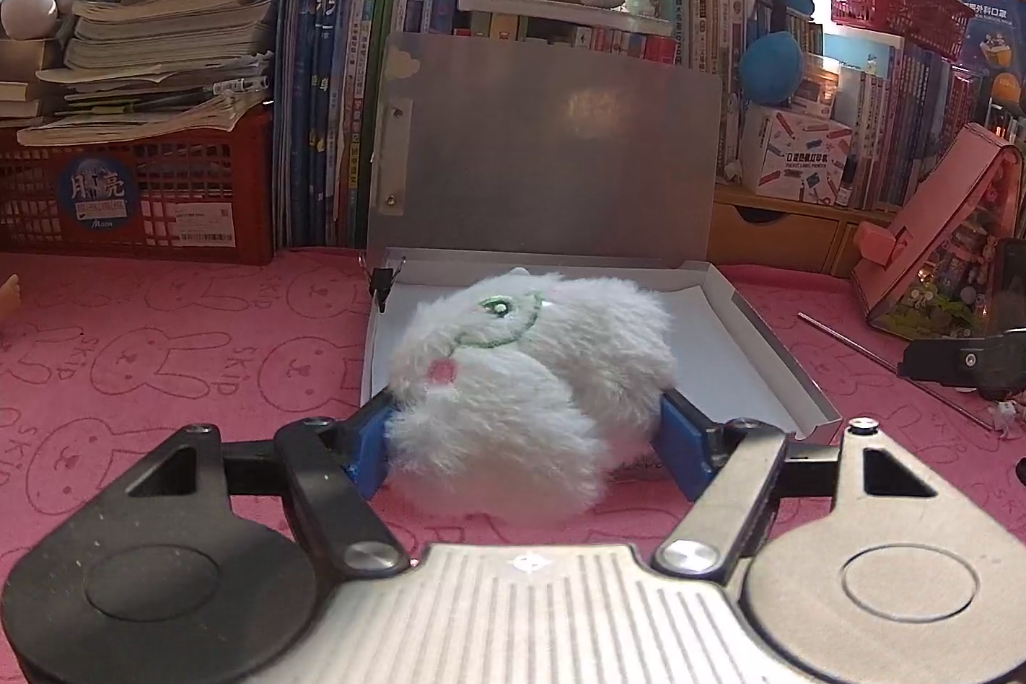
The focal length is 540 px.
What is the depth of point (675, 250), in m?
0.50
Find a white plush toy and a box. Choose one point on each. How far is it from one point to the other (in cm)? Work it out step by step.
White plush toy: pixel (526, 384), depth ≈ 12.6 cm
Box: pixel (794, 156), depth ≈ 52.8 cm
Difference across the image ≈ 32.2 cm
Depth difference = 52.8 - 12.6 = 40.2 cm
Total distance = sqrt(difference across the image^2 + depth difference^2) = sqrt(32.2^2 + 40.2^2) = 51.5 cm
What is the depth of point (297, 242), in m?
0.47
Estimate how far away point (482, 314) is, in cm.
14.2
